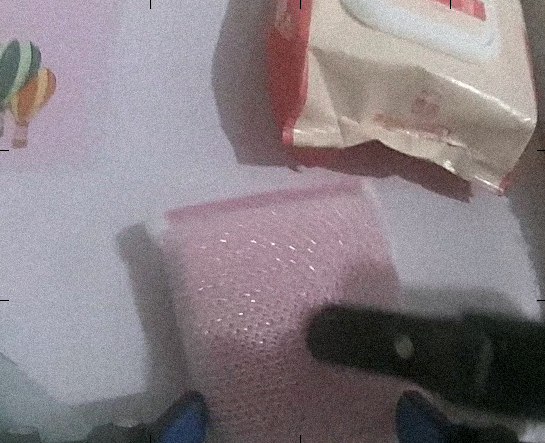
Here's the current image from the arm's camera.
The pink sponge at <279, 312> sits 13.7 cm from the camera.
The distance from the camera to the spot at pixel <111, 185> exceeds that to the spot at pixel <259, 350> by 5.0 cm.
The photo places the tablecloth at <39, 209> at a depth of 17.5 cm.
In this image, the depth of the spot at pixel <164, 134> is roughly 19.5 cm.
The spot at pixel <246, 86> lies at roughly 20.9 cm from the camera.
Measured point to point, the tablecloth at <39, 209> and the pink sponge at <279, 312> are 10.5 cm apart.
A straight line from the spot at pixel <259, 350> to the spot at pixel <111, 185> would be 9.3 cm long.
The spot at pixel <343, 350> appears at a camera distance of 12.2 cm.
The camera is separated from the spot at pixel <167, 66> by 20.3 cm.
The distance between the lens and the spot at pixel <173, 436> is 10.4 cm.
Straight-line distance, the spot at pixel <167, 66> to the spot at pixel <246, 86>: 3.6 cm.
